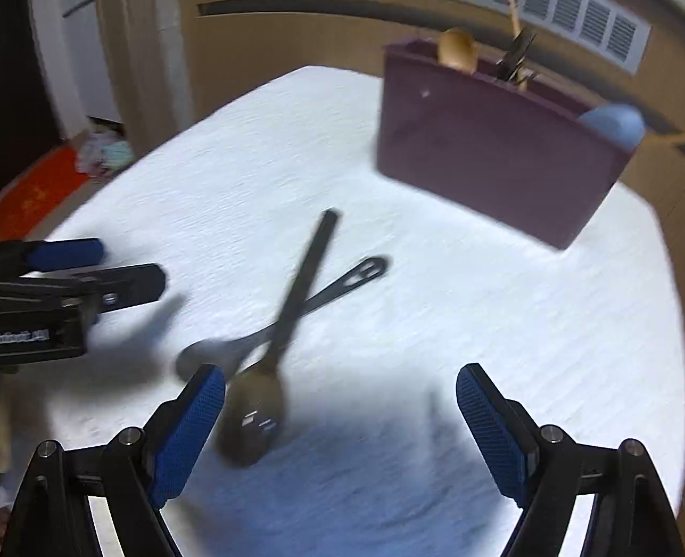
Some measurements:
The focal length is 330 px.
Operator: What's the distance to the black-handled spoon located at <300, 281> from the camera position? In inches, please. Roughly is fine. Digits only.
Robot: 7
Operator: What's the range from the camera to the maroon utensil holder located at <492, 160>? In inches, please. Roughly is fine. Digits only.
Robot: 8
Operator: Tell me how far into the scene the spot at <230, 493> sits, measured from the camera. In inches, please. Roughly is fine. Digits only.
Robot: 5
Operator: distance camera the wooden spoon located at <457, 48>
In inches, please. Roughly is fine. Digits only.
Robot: 8
